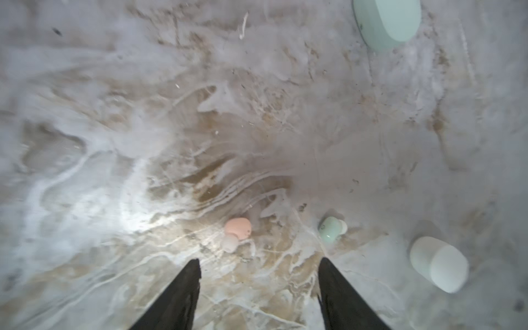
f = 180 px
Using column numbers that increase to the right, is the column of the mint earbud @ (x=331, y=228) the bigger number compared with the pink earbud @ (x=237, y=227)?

yes

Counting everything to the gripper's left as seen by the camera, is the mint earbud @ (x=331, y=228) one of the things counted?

no

